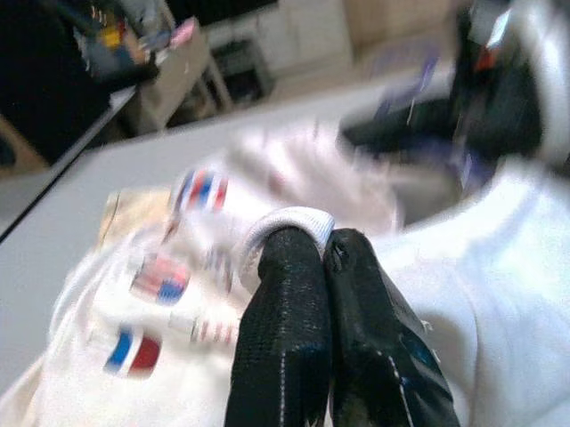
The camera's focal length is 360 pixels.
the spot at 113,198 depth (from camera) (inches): 18.9
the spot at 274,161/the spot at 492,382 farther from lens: spot at 274,161
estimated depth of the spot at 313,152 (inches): 9.8
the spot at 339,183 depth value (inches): 9.3
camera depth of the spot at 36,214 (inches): 24.6
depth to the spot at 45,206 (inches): 25.0
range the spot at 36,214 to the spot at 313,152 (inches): 23.3
